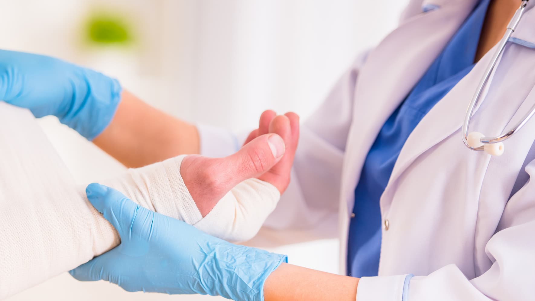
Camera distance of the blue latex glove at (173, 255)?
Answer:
About 74.0 cm.
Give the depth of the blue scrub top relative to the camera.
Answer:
About 87.0 cm.
